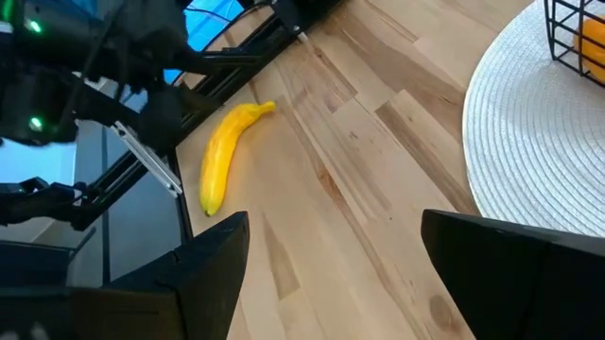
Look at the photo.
From where the picture was taken, the surface at x=333, y=314 is about 12.2 inches away.
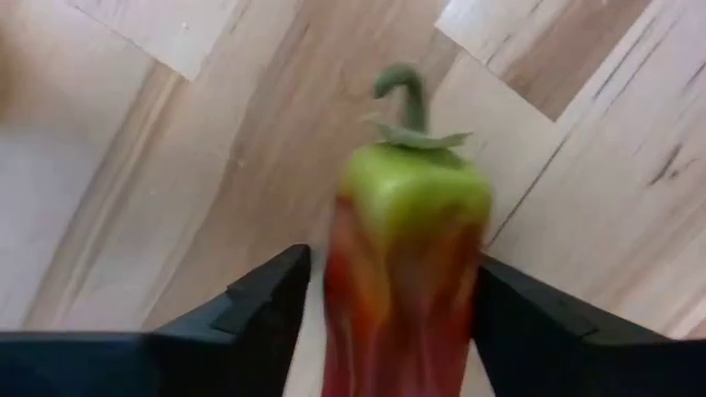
From where the picture was taken, the surface at x=549, y=321 is about 2.5 inches away.
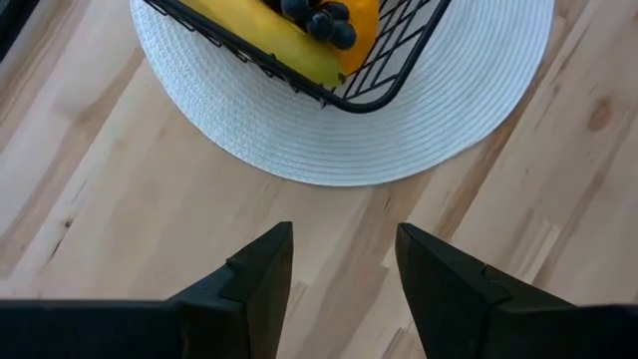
From where the picture was taken, the surface at x=258, y=84 is about 10.8 inches away.
